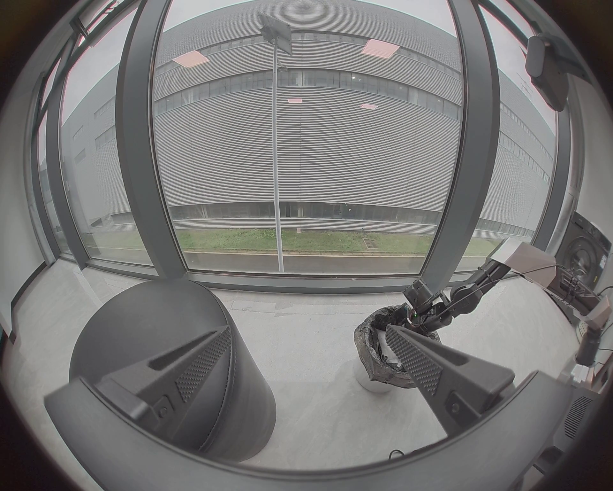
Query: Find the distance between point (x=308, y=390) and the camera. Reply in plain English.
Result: Depth: 44.1 centimeters.
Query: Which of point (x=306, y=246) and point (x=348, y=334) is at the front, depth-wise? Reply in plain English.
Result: Point (x=348, y=334), I think.
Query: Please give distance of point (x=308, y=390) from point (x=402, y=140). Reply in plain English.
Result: That's roughly 98.5 centimeters.
